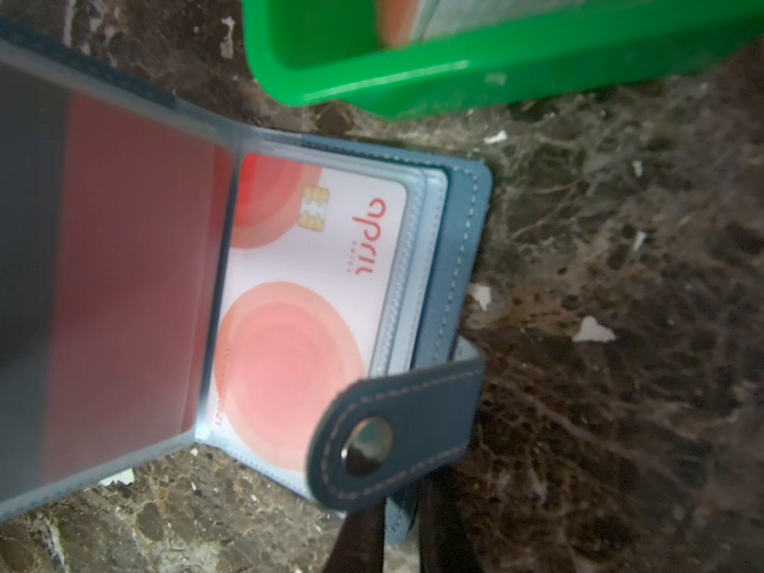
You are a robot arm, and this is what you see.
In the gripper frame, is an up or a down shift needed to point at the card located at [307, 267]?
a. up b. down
a
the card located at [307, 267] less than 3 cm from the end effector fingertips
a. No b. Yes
a
